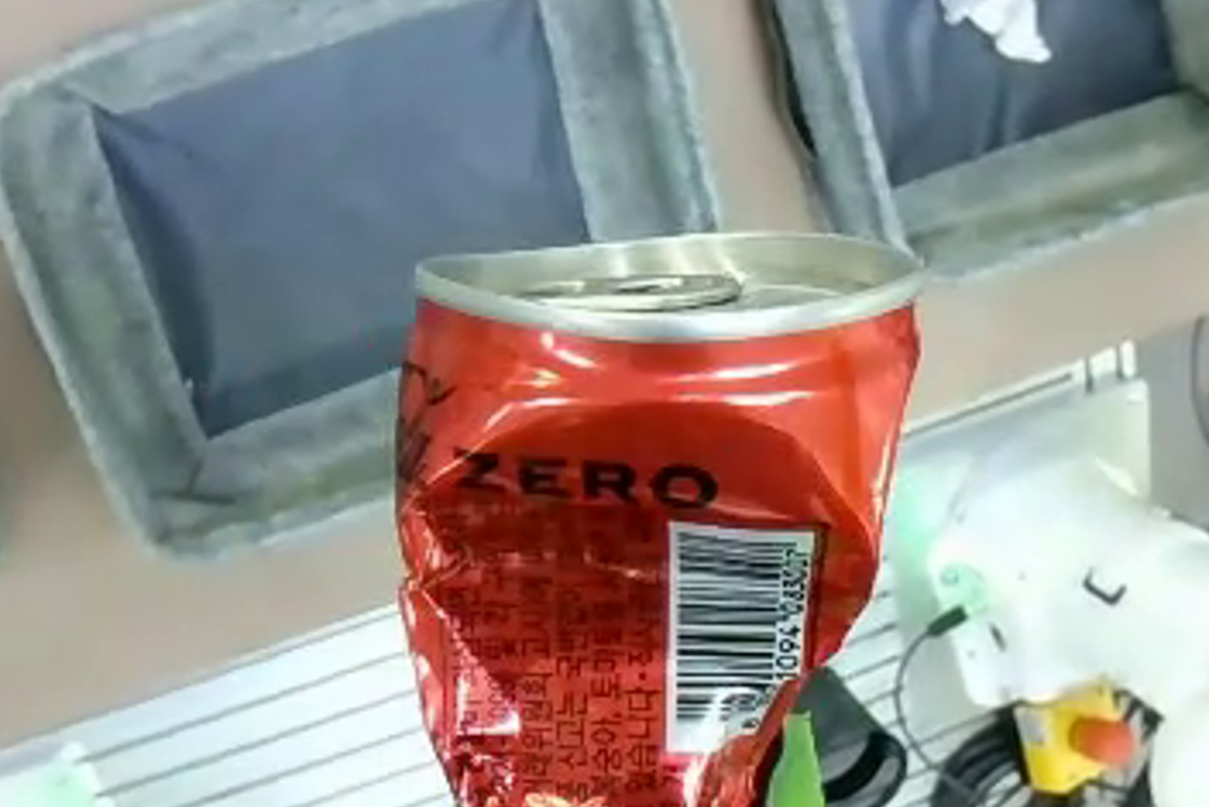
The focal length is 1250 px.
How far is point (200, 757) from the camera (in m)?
0.798
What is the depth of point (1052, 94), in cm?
63.0
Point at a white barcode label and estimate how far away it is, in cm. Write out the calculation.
Position in the image: (719, 630)
Edges: (668, 638), (801, 638)
Apparent size = 801 - 668 = 133 px
Physical size ~ 1.3 cm
Depth = focal length * physical size / apparent size = 1250 * 1.3 / 133 = 12.2 cm
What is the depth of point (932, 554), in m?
0.877
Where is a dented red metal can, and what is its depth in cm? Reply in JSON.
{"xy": [640, 774], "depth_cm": 11.7}
